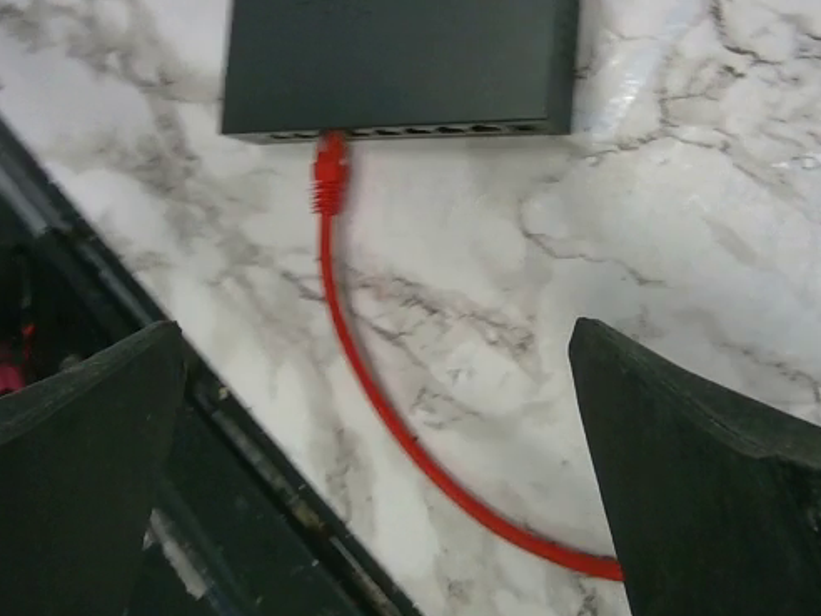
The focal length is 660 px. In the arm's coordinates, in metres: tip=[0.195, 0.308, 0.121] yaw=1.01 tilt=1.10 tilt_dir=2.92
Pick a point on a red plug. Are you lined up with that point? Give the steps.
Red plug: pixel (329, 167)
Where the gripper would land if lowered straight down: (547, 335)
Error right in the picture ≈ -0.085 m
Error up in the picture ≈ 0.070 m
Picture right, in the arm's axes = (cos(yaw), sin(yaw)) = (cos(1.01), sin(1.01)) = (0.532, 0.847)
Picture up, in the arm's axes = (-sin(yaw), cos(yaw)) = (-0.847, 0.532)
Move = error right · picture right + error up · picture up = -0.085 · (0.532, 0.847) + 0.070 · (-0.847, 0.532) = (-0.105, -0.035) m
Target = tip + move = (0.195, 0.308) + (-0.105, -0.035) = (0.090, 0.273) m
Distance to move = √((-0.105)² + (-0.035)²) = 0.111 m
Lined up (within 0.02 m)? 0.111 ≥ 0.02, so no
